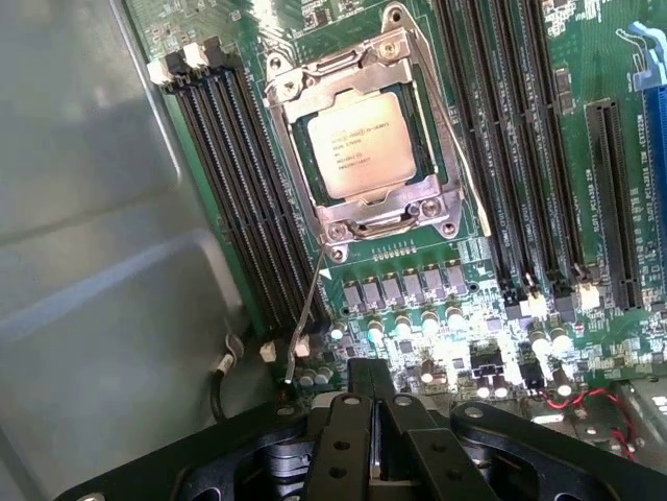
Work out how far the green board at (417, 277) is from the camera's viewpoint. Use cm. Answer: Depth: 19.7 cm.
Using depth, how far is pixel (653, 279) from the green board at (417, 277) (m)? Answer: Looks like 0.102 m.
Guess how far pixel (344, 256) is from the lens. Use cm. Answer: 20.7 cm, roughly.
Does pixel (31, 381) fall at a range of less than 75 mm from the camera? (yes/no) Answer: No.
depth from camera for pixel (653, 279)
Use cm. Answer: Pixel (653, 279) sits about 17.8 cm away.
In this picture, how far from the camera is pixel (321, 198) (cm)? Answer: Roughly 20.0 cm from the viewpoint.
